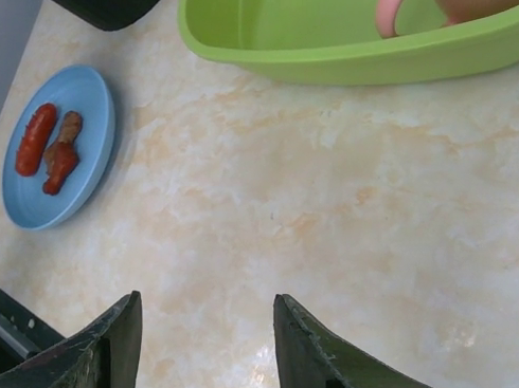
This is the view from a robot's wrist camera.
gripper approach distance the lime-green plastic tub at <289, 30>:
12 inches
lateral correction for the lime-green plastic tub at <289, 30>:
Right
